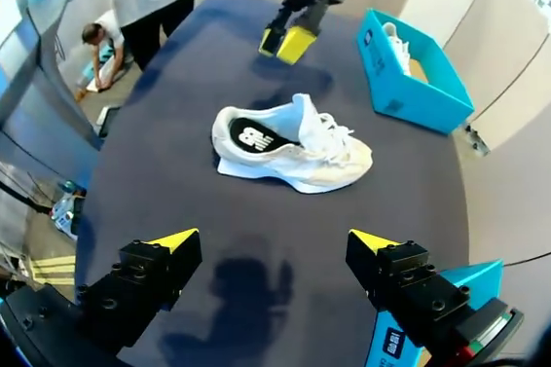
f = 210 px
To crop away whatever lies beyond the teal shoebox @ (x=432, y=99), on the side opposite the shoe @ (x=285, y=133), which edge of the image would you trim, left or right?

right

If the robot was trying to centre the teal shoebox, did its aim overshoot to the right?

no

